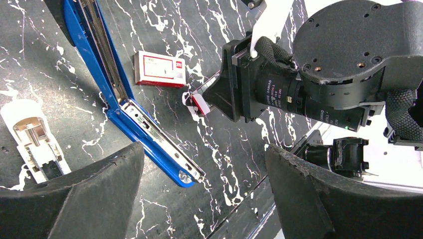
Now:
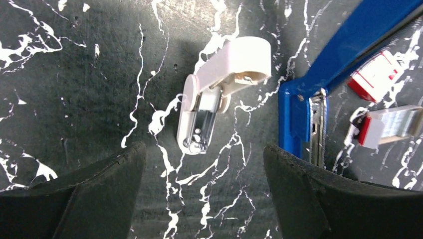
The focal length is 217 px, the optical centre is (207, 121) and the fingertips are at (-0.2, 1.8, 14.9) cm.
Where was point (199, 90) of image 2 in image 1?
[24, 152]
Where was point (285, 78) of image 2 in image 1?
[106, 107]
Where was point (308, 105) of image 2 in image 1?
[125, 114]
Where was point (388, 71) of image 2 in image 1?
[173, 64]
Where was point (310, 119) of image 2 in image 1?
[135, 122]
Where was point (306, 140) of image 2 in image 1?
[147, 136]
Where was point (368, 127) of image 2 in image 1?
[197, 101]
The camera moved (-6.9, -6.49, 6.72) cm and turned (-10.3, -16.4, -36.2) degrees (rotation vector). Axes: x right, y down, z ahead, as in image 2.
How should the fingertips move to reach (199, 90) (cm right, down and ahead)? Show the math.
Match in image 1: (24, 152)
Lens distortion: small
With the camera's turn undone = (24, 152) rotated by (10.3, 16.4, 36.2) degrees = (130, 32)
Shift in x = 130 - 199 = -69 px
Pixels from centre = 130 - 207 = -77 px
Depth = (focal length × move right - pixels from centre × move ahead) / shift = (217 × (-6.9) - (-77) × 6.72) / (-69) = (-1497.3 - (-517.44)) / (-69) = -979.86 / (-69) = 14.2 cm
Right of the camera = (x - centre x) × depth / focal length = (199 - 207) × 14.2 / 217 = -0.5 cm
Down from the camera = (y - centre y) × depth / focal length = (90 - 121) × 14.2 / 217 = -2.0 cm
From the fingertips = (right, down, depth) - fingertips = (-0.5, -2.0, 14.2) - (-0.2, 1.8, 14.9) = (-0.3, -3.8, -0.7) cm
Would the fingertips close on that exact spot? no
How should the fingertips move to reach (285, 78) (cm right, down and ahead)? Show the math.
Match in image 1: (106, 107)
Lens distortion: small
With the camera's turn undone = (106, 107) rotated by (10.3, 16.4, 36.2) degrees = (206, 34)
Shift in x = 206 - 285 = -79 px
Pixels from centre = 206 - 207 = -1 px
Depth = (focal length × move right - pixels from centre × move ahead) / shift = (217 × (-6.9) - (-1) × 6.72) / (-79) = (-1497.3 - (-6.72)) / (-79) = -1490.58 / (-79) = 18.9 cm
Right of the camera = (x - centre x) × depth / focal length = (285 - 207) × 18.9 / 217 = 6.8 cm
Down from the camera = (y - centre y) × depth / focal length = (78 - 121) × 18.9 / 217 = -3.7 cm
From the fingertips = (right, down, depth) - fingertips = (6.8, -3.7, 18.9) - (-0.2, 1.8, 14.9) = (7.0, -5.5, 4.0) cm
Would the fingertips close on that exact spot? no
